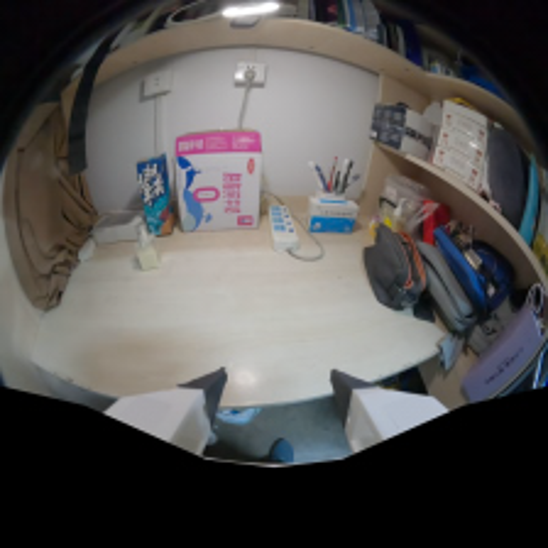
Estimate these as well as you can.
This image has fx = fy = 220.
Do you have the pink-and-white box in sight?
yes
